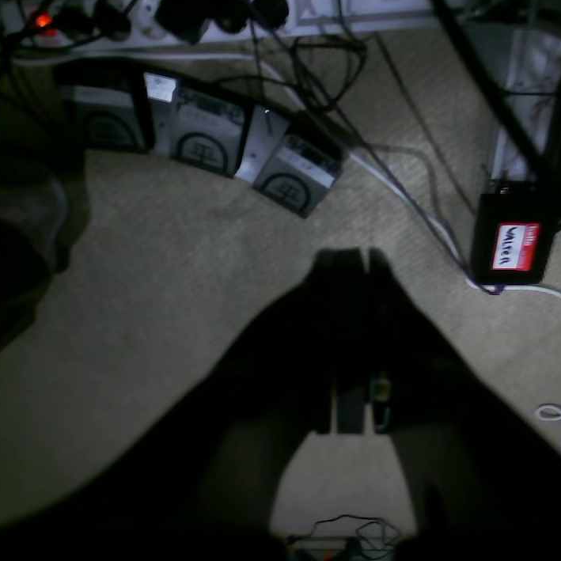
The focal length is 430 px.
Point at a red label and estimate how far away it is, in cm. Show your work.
Position in the image: (512, 242)
Edge pixels: (510, 270), (519, 222)
Span in pixels = √((519 - 510)² + (270 - 222)²) = 49 px
Real span ≈ 6.8 cm
Distance from the camera = focal length × real span / span in pixels = 430 × 6.8 / 49 = 59.7 cm
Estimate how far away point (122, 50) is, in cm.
50.0
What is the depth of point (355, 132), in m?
0.59
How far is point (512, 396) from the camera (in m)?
0.94
